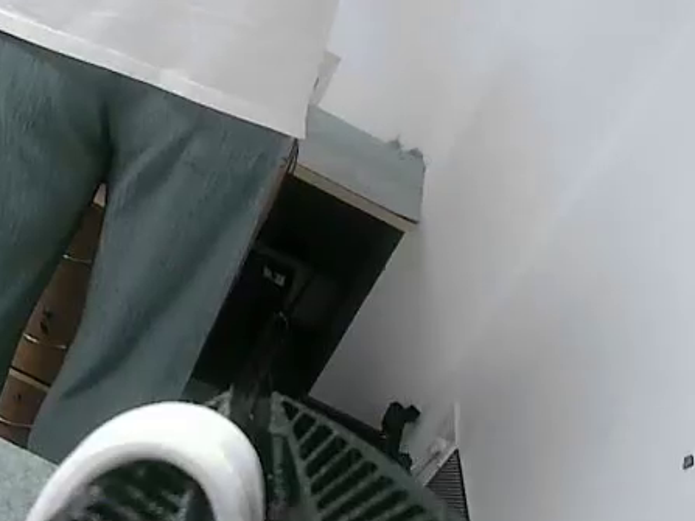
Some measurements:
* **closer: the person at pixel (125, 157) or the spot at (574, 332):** the person at pixel (125, 157)
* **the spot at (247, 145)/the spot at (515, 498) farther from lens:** the spot at (515, 498)
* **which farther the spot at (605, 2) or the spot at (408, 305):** the spot at (408, 305)
